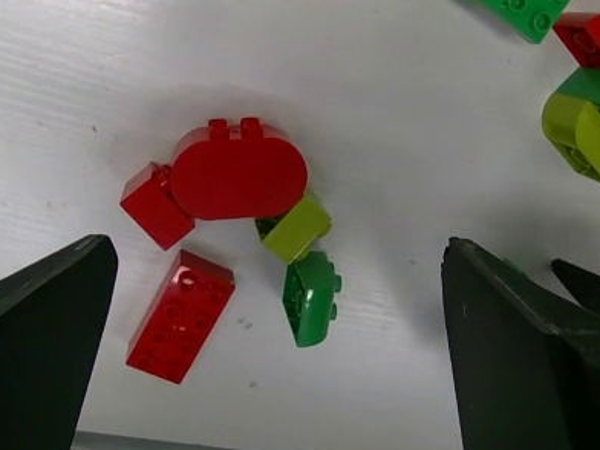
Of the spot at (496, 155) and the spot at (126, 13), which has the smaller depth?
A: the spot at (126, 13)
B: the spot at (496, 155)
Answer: A: the spot at (126, 13)
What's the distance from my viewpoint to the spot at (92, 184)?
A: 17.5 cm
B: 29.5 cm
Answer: B: 29.5 cm
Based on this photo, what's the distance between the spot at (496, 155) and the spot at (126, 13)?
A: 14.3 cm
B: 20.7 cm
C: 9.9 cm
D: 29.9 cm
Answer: B: 20.7 cm
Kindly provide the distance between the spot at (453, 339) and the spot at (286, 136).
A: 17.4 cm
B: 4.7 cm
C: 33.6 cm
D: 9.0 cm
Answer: A: 17.4 cm
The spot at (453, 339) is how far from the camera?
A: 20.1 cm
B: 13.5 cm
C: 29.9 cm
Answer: B: 13.5 cm
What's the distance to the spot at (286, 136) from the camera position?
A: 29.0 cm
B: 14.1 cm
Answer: A: 29.0 cm
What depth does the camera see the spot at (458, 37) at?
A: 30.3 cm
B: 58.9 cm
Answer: A: 30.3 cm
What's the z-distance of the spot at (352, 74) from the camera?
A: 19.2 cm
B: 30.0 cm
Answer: B: 30.0 cm
